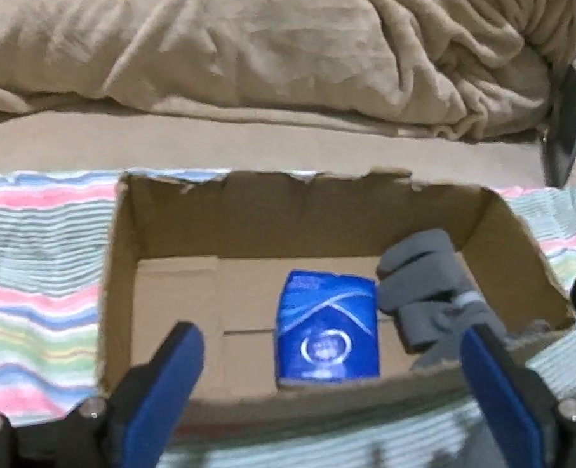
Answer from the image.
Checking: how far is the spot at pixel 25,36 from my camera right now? 300 millimeters
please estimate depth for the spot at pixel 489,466 125 millimeters
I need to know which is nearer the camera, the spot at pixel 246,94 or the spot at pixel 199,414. the spot at pixel 199,414
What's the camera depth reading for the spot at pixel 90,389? 181 millimeters
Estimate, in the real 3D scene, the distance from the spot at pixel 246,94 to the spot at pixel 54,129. 217 millimeters
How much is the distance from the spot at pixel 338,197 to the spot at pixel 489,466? 173 millimeters
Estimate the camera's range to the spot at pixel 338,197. 238 millimeters
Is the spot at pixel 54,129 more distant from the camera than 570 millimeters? no
